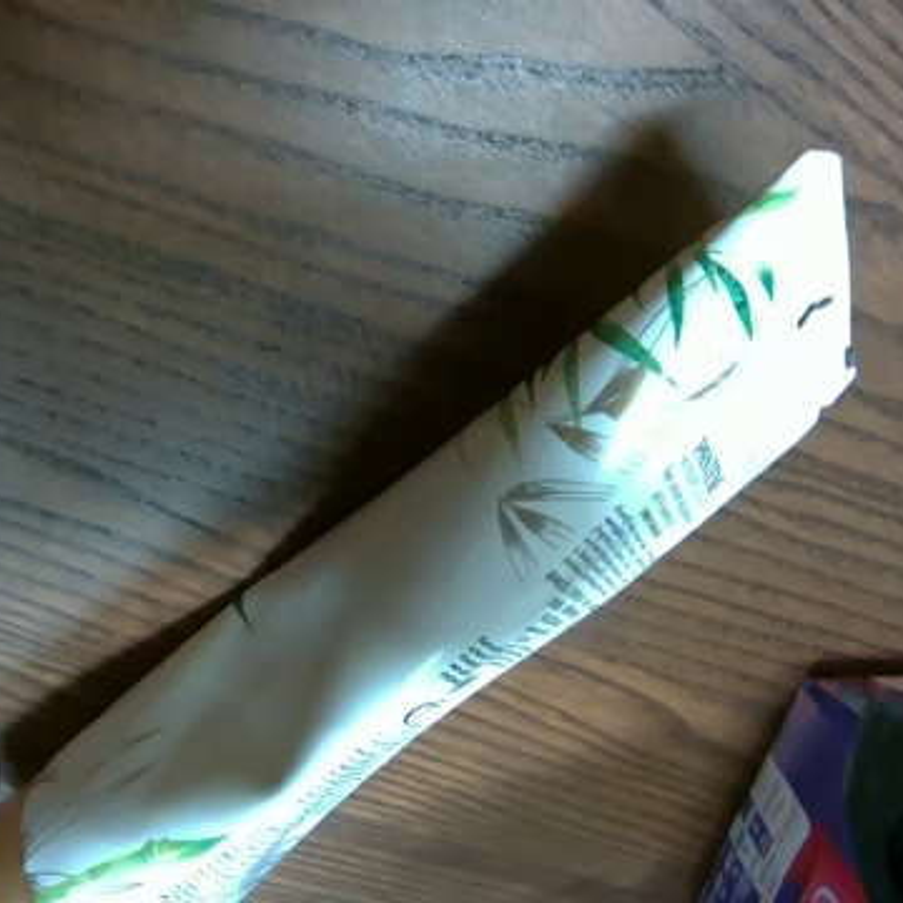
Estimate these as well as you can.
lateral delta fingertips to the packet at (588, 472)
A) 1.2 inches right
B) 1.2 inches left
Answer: A
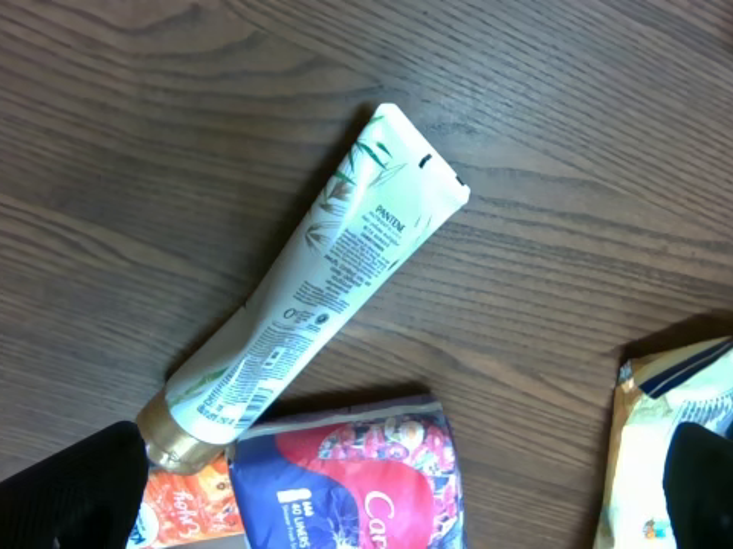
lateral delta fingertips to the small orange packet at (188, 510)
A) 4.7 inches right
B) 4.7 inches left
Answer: B
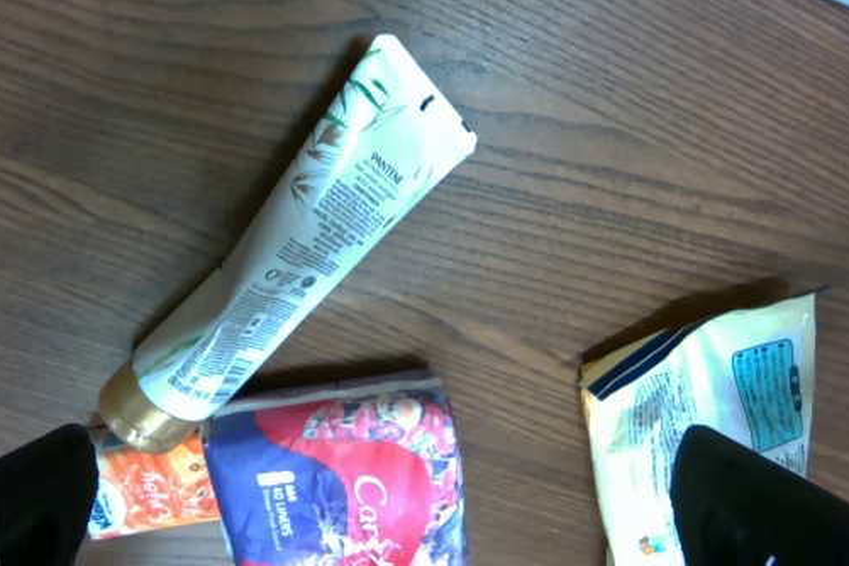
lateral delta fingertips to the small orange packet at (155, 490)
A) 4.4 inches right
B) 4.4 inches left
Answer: B
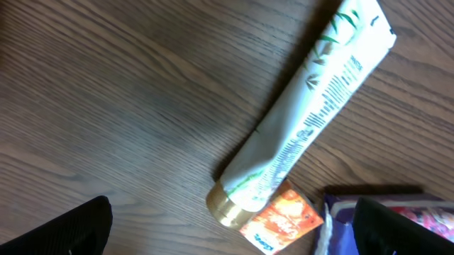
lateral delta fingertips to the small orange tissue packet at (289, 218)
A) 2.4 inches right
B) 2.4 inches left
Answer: A
